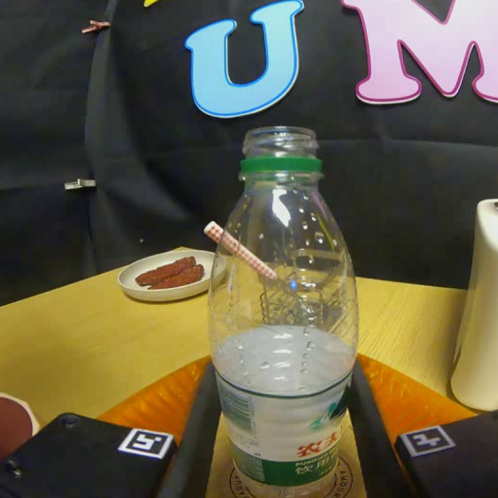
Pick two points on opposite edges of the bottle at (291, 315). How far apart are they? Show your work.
Physical span ≈ 5.1 cm
Endpoints: (209, 318), (357, 314)
Apparent span = √((357 - 209)² + (318 - 314)²) = 148 px
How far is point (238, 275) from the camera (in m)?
0.099
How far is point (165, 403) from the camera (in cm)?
9.1
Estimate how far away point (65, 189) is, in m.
0.840
